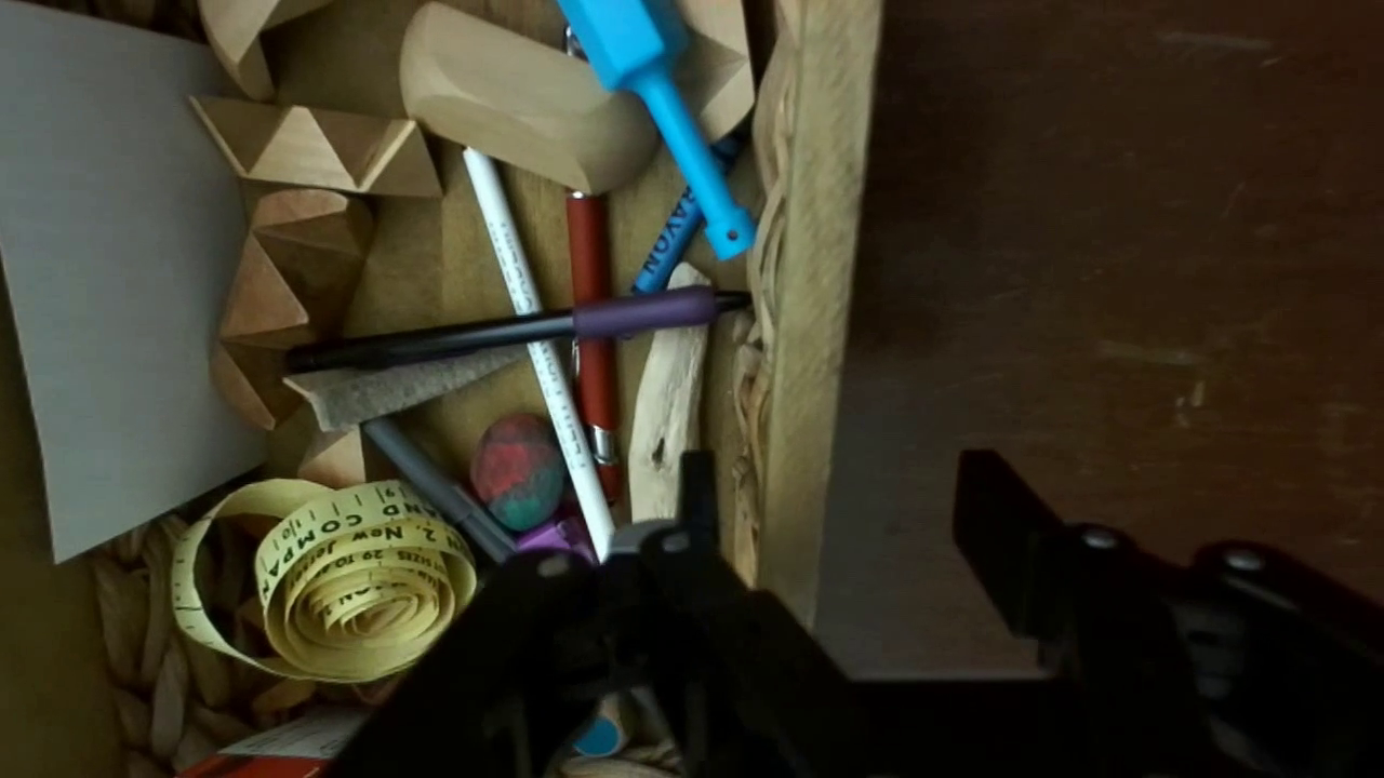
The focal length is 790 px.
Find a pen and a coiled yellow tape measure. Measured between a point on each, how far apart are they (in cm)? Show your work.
Pen: at (689, 306), depth: about 21.3 cm
Coiled yellow tape measure: at (362, 560), depth: about 22.3 cm
Difference across the image: about 11.6 cm
Depth difference = 22.3 - 21.3 = 1.0 cm
Straight-line distance = sqrt(difference across the image^2 + depth difference^2) = sqrt(11.6^2 + 1.0^2) = 11.6 cm
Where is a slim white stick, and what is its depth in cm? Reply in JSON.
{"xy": [492, 201], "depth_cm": 21.8}
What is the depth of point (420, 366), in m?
0.233
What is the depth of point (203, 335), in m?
0.222
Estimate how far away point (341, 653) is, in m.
0.234
